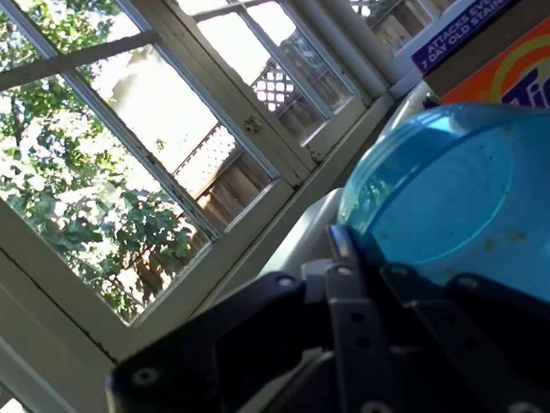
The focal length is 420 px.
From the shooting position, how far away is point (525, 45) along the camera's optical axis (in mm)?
525

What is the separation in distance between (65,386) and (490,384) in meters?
0.51

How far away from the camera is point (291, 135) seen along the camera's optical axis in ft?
3.48

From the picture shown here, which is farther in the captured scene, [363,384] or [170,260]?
[170,260]

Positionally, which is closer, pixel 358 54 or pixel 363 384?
pixel 363 384

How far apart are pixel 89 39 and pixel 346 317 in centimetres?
85.0

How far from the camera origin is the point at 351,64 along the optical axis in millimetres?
1376

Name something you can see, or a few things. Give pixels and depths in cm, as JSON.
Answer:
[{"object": "blue bowl", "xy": [449, 195], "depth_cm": 19.9}]

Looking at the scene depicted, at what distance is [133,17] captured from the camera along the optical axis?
0.88 meters

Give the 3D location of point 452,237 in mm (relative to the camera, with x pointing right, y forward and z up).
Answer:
(88, 211, -16)

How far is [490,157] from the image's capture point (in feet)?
0.61

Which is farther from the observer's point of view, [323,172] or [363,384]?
[323,172]

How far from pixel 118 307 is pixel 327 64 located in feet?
3.41

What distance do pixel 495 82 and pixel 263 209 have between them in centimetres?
45.9

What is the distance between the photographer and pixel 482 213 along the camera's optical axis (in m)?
0.20

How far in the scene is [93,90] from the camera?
0.73 metres

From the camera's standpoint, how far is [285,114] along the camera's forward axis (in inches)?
43.08

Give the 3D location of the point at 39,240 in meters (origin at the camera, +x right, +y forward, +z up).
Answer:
(-0.314, 0.557, -0.046)
